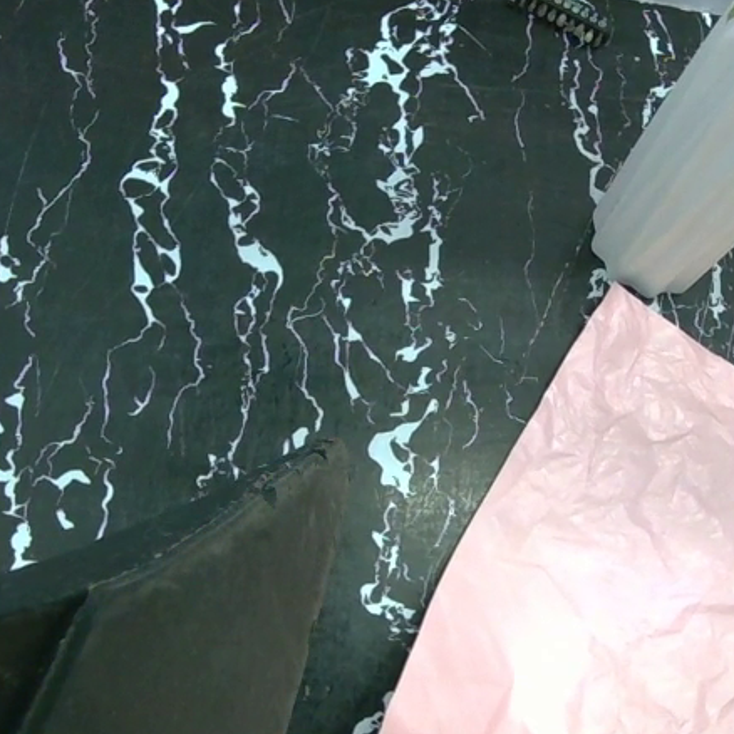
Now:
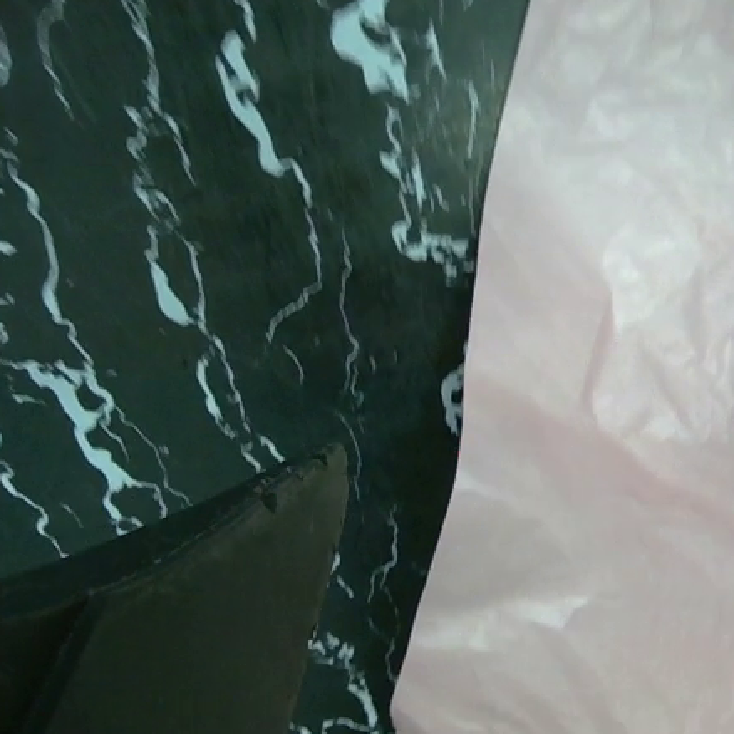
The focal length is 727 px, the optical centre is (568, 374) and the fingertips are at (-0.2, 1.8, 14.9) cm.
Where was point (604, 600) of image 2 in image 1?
out of view
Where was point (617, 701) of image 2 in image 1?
out of view
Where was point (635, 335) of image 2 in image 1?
[524, 720]
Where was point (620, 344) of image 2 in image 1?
[511, 724]
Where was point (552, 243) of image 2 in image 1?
[479, 627]
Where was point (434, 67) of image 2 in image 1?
[431, 481]
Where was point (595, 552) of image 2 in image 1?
out of view
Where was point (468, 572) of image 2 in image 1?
out of view
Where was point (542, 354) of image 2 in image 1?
[448, 716]
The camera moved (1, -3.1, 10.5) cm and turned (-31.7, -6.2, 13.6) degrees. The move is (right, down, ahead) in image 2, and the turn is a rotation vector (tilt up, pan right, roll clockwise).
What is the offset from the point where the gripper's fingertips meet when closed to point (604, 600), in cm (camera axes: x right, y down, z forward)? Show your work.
Same point in image 1: out of view, so can't triangulate
Depth by eye ~ 32.1 cm
Right of the camera = (x - centre x) * depth / focal length = (604 - 568) * 32.1 / 727 = 1.6 cm
Down from the camera = (y - centre y) * depth / focal length = (600 - 374) * 32.1 / 727 = 10.0 cm
From the fingertips = (right, down, depth) - fingertips = (1.6, 10.0, 32.1) - (-0.2, 1.8, 14.9) = (1.8, 8.2, 17.2) cm
Would the fingertips close on that exact spot? no
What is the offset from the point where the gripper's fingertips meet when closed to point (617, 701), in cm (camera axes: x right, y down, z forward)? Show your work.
Same point in image 1: out of view, so can't triangulate
Depth by eye ~ 33.3 cm
Right of the camera = (x - centre x) * depth / focal length = (617 - 568) * 33.3 / 727 = 2.2 cm
Down from the camera = (y - centre y) * depth / focal length = (701 - 374) * 33.3 / 727 = 15.0 cm
From the fingertips = (right, down, depth) - fingertips = (2.2, 15.0, 33.3) - (-0.2, 1.8, 14.9) = (2.4, 13.2, 18.4) cm
Would the fingertips close on that exact spot? no
